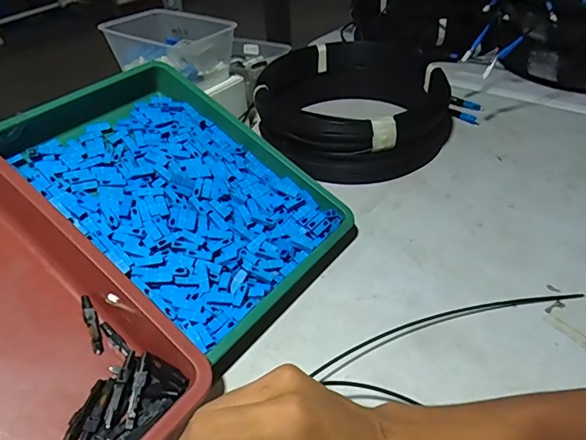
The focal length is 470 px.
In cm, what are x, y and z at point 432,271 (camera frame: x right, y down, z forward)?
(14.4, 5.3, 47.8)

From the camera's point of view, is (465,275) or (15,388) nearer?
(15,388)

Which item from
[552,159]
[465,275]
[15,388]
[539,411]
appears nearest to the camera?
[539,411]

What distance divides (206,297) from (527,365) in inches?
11.09

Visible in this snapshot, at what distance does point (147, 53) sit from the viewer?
680 mm

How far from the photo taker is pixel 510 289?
445 mm

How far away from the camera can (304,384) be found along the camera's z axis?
9.70 inches

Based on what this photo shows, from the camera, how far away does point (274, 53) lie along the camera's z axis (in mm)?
814

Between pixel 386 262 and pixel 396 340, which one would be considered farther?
pixel 386 262

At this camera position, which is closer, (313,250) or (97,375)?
(97,375)

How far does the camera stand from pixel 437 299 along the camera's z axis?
44.1cm

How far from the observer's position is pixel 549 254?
0.47 m

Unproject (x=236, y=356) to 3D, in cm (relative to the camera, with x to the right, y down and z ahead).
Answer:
(-4.9, 11.9, 40.6)

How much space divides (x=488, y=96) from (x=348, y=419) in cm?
67.2

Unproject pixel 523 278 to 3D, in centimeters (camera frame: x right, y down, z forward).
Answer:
(22.7, 5.7, 45.5)

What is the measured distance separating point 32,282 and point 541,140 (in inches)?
24.86

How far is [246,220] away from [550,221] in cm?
33.9

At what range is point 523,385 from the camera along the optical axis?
370 millimetres

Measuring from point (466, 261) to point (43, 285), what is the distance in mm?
405

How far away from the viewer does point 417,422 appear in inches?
10.56

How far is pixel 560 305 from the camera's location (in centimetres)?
42.2

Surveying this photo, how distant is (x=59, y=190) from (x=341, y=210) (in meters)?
0.28

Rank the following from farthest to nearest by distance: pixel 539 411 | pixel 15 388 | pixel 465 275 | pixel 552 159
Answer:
1. pixel 552 159
2. pixel 465 275
3. pixel 15 388
4. pixel 539 411
